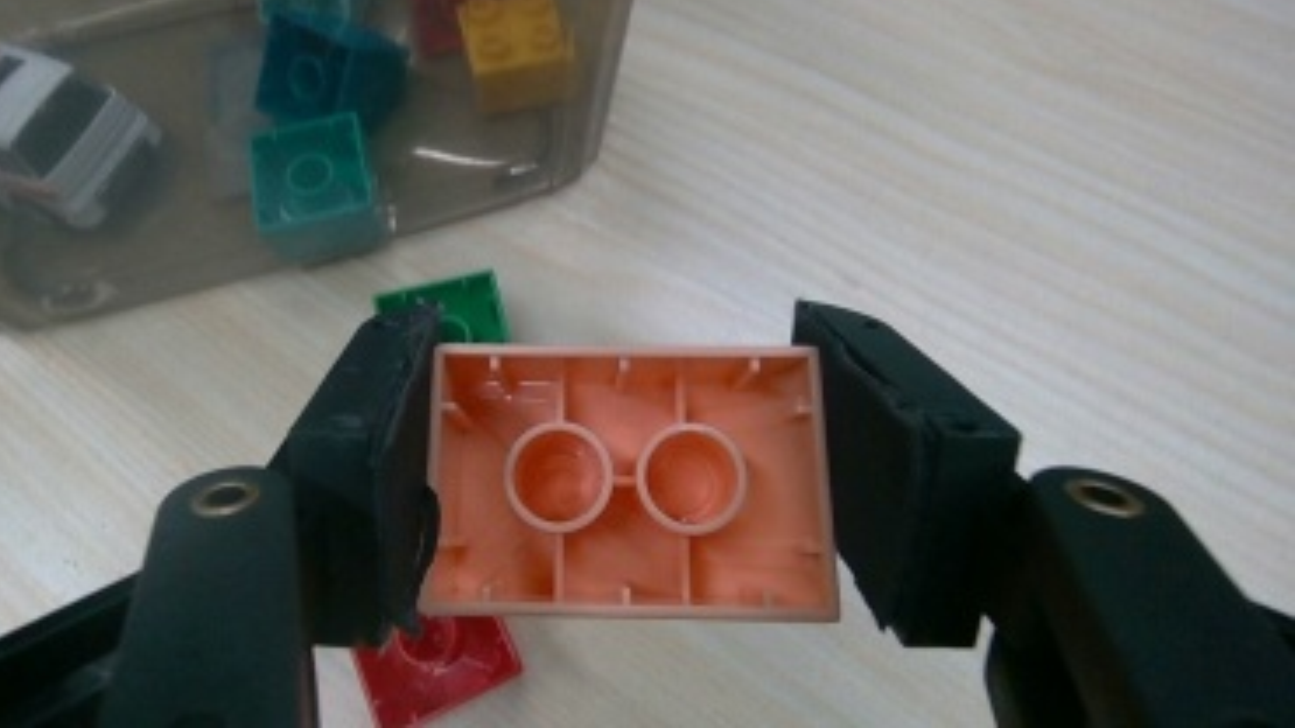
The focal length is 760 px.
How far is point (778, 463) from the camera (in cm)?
8.8
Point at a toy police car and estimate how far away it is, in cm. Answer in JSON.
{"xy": [36, 106], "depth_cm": 13.7}
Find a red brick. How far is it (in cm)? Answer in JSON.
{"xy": [435, 663], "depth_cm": 16.4}
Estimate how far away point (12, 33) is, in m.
0.119
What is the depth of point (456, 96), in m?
0.177
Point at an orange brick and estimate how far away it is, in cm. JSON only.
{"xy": [624, 484], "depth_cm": 8.7}
